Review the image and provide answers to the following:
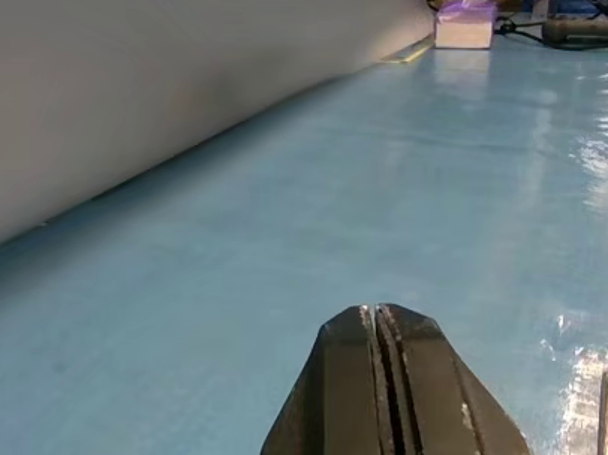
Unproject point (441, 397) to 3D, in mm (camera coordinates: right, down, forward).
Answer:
(17, 21, 73)

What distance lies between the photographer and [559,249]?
41.3 centimetres

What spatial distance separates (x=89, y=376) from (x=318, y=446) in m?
0.30

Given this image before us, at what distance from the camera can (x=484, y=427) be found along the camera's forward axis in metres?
0.07

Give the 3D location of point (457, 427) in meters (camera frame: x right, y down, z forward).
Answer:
(0.018, 0.024, 0.069)

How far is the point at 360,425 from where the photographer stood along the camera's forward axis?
2.72 inches

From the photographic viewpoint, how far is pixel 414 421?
70 millimetres

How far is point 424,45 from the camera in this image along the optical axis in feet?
3.13

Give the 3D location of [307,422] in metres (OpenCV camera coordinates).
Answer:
(0.001, 0.025, 0.073)

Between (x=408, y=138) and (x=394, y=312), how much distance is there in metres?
0.54

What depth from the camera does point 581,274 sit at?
38.8 cm

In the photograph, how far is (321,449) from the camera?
68 mm

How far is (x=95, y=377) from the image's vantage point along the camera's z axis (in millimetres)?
331

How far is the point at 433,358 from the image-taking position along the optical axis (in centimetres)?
7.9

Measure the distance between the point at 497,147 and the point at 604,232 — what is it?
17.3 cm
